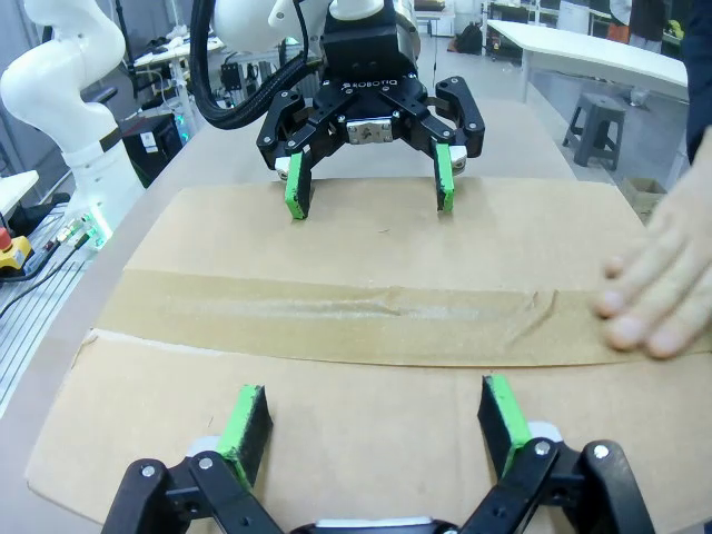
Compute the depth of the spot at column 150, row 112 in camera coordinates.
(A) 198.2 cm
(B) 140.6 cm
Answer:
A
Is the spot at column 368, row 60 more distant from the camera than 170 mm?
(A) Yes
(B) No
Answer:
A
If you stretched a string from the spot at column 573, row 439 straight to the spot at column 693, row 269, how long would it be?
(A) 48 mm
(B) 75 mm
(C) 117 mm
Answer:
C
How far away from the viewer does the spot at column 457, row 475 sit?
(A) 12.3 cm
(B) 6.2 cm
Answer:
A
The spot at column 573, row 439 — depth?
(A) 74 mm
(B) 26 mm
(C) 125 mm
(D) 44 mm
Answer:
C
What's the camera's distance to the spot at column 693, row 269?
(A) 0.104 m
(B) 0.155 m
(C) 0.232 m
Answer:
B
